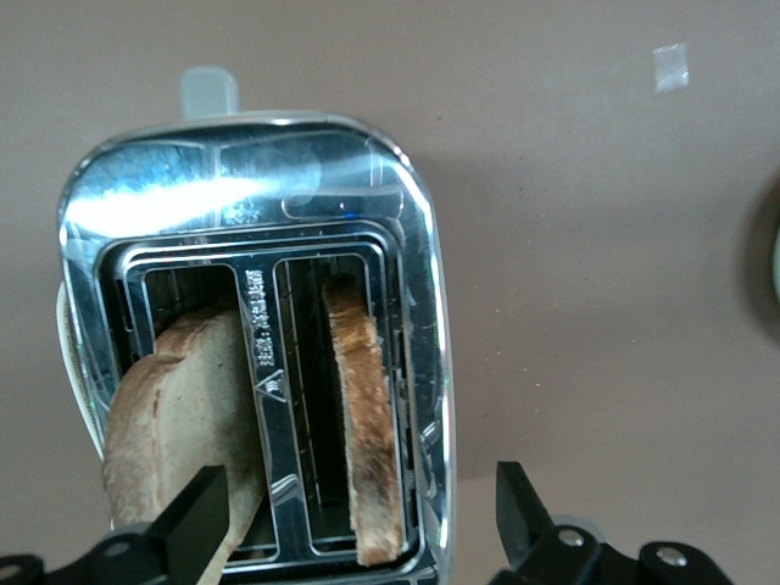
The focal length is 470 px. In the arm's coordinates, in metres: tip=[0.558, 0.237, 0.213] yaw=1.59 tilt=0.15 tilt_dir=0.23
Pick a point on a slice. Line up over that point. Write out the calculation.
Slice: pixel (369, 435)
Spot straight below the gripper: (364, 473)
Offset right in the image ≈ 0.002 m
Offset up in the image ≈ 0.014 m
Image right, in the arm's axes = (cos(yaw), sin(yaw)) = (cos(1.59), sin(1.59)) = (-0.019, 1.000)
Image up, in the arm's axes = (-sin(yaw), cos(yaw)) = (-1.000, -0.019)
Move = offset right * image right + offset up * image up = 0.002 * (-0.019, 1.000) + 0.014 * (-1.000, -0.019) = (-0.014, 0.002) m
Target = tip + move = (0.558, 0.237) + (-0.014, 0.002) = (0.544, 0.239) m
Distance to move = sqrt((-0.014)^2 + 0.002^2) = 0.014 m
Lined up already (within 0.02 m)? 0.014 < 0.02, so yes
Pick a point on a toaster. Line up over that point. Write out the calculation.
Toaster: pixel (250, 207)
Spot straight below the gripper: (364, 473)
Offset right in the image ≈ -0.040 m
Offset up in the image ≈ 0.092 m
Image right, in the arm's axes = (cos(yaw), sin(yaw)) = (cos(1.59), sin(1.59)) = (-0.019, 1.000)
Image up, in the arm's axes = (-sin(yaw), cos(yaw)) = (-1.000, -0.019)
Move = offset right * image right + offset up * image up = -0.040 * (-0.019, 1.000) + 0.092 * (-1.000, -0.019) = (-0.091, -0.042) m
Target = tip + move = (0.558, 0.237) + (-0.091, -0.042) = (0.467, 0.195) m
Distance to move = sqrt((-0.091)^2 + (-0.042)^2) = 0.100 m
Lined up already (within 0.02 m)? 0.100 >= 0.02, so no
